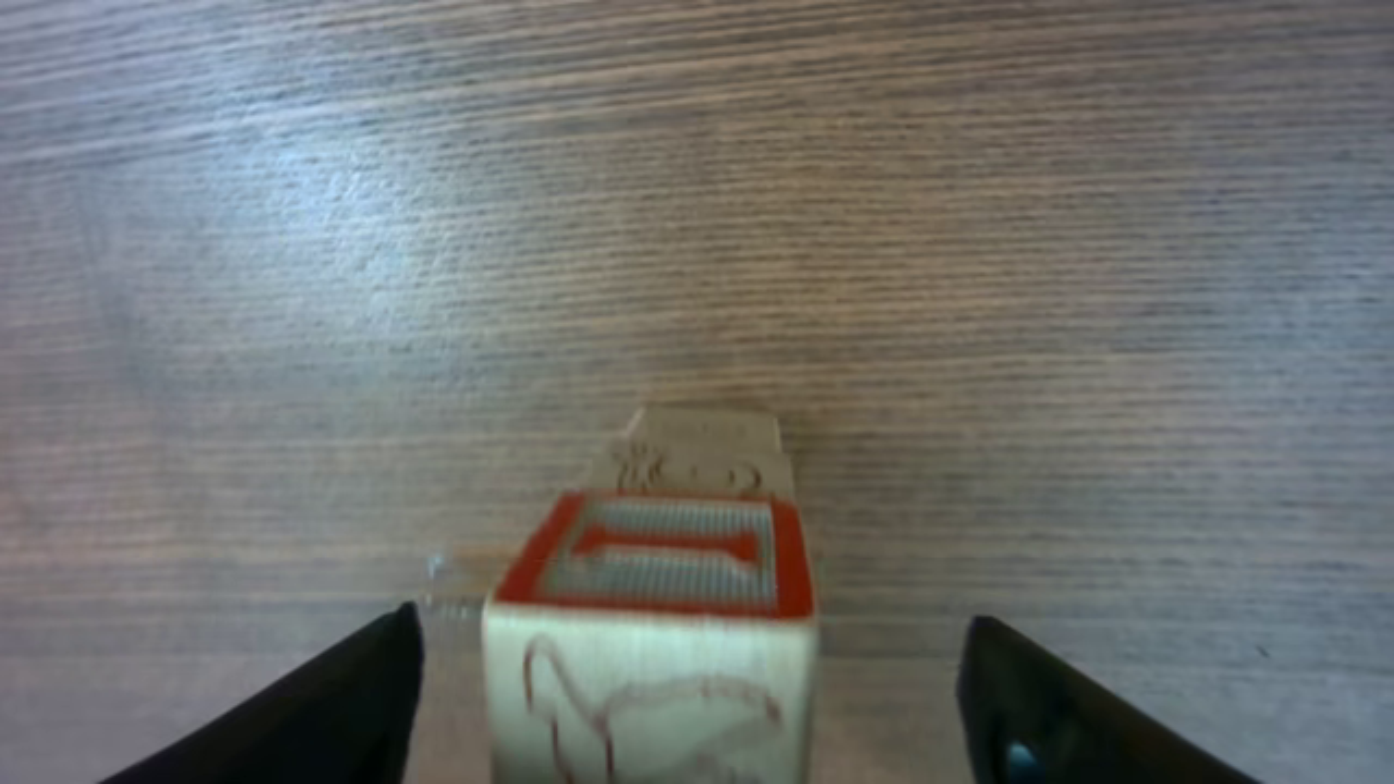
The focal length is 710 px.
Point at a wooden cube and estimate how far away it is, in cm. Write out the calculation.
Location: (650, 623)
Edges: (484, 638), (815, 638)
Span in the image = 815 - 484 = 331 px
Physical span ≈ 3.0 cm
Distance = focal length · physical span / span in the image = 710 · 3.0 / 331 = 6.4 cm
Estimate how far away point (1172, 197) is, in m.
0.134
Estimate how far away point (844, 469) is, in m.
0.151
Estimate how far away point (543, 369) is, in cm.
15.3
